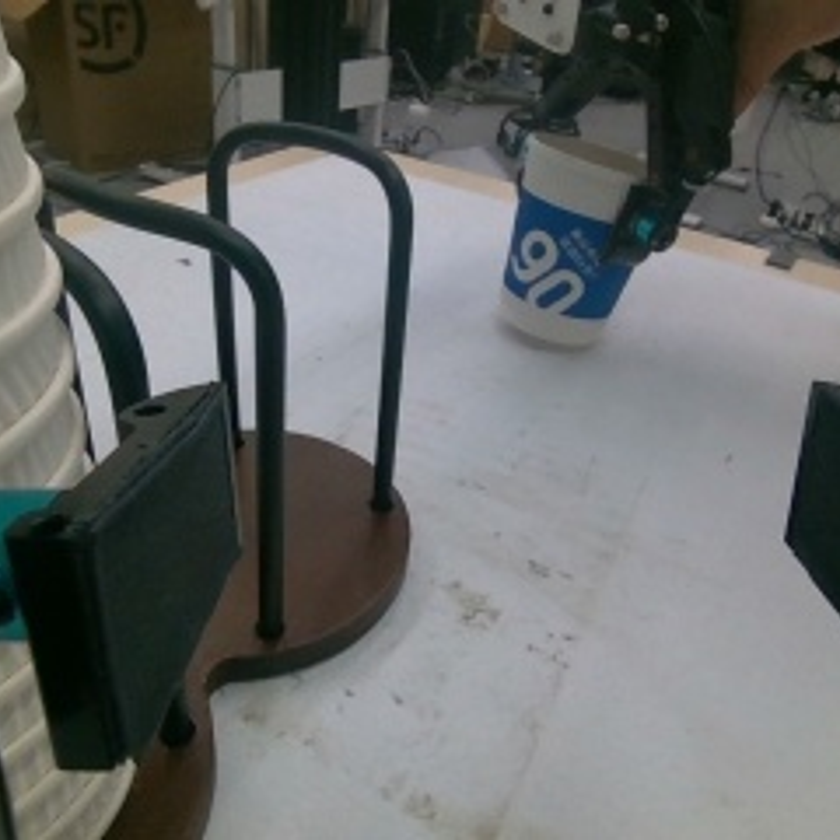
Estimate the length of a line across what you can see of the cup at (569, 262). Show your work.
Actual size ≈ 9.8 cm
Opposite edges: (559, 340), (585, 143)
Size in pixels = √((585 − 559)² + (340 − 143)²) = 199 px
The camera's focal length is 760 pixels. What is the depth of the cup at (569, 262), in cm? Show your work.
Distance = focal length × actual size ÷ size in pixels = 760 × 9.8 ÷ 199 = 37.4 cm
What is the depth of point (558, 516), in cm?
29.2
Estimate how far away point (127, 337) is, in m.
0.130
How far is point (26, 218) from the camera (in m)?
0.106
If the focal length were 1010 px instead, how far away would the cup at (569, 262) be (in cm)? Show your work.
Distance = focal length × actual size ÷ size in pixels = 1010 × 9.8 ÷ 199 = 49.7 cm
